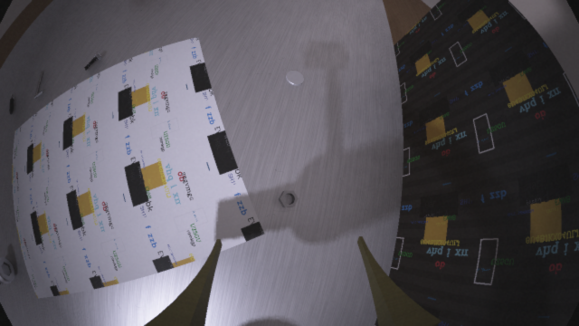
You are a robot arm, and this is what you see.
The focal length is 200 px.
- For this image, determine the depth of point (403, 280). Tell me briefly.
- Depth: 31.9 cm.
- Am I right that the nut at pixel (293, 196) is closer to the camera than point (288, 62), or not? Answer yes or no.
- Yes
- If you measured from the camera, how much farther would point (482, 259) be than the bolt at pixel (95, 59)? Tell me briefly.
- Around 5.1 cm, I think.
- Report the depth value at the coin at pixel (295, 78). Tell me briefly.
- That's 18.9 cm.
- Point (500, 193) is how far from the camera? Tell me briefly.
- About 18.2 cm from the camera.
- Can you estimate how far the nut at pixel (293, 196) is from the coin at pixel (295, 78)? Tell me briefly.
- Somewhere around 11.6 cm.
